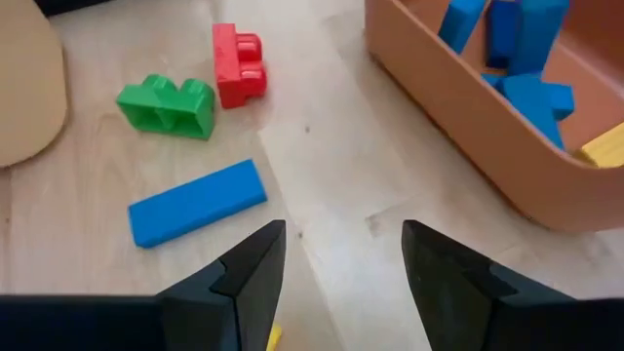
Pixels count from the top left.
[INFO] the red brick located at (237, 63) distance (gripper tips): 18.2 centimeters.
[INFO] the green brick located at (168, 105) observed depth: 22.4 centimeters.
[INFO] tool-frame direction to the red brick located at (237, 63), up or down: Up.
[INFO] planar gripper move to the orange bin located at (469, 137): Right: 9.5 centimeters; up: 0.5 centimeters.
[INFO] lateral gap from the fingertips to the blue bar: Left: 9.0 centimeters.
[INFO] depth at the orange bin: 21.4 centimeters.
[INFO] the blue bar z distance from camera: 21.1 centimeters.
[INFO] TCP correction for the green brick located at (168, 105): Left: 11.5 centimeters; up: 2.4 centimeters.
